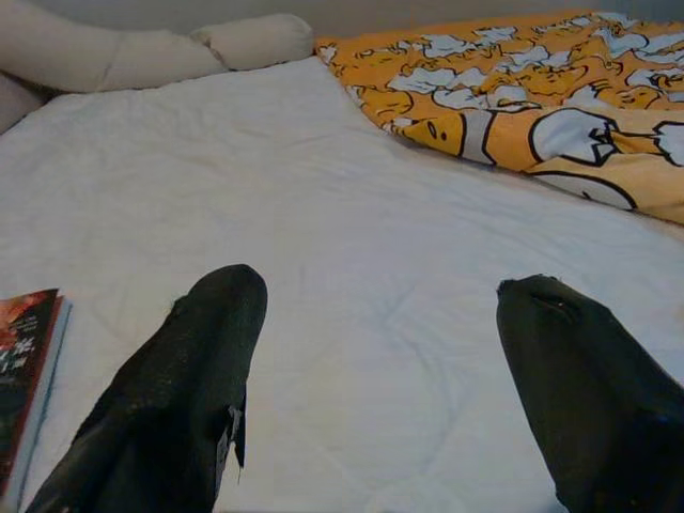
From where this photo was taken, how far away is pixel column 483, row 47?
40.8 inches
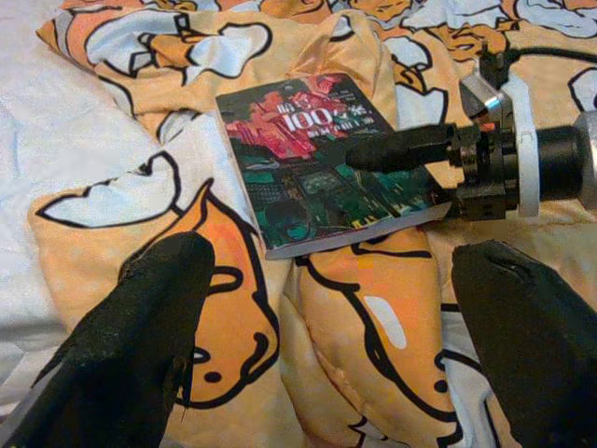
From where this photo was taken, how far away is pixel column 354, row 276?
10.2 inches
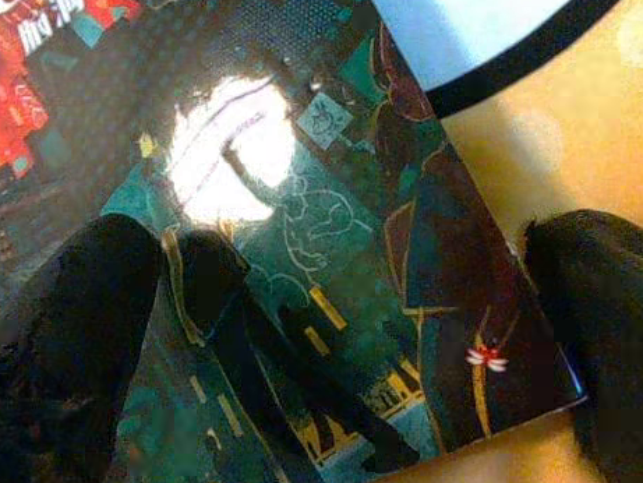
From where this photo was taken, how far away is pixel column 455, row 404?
3.3 inches
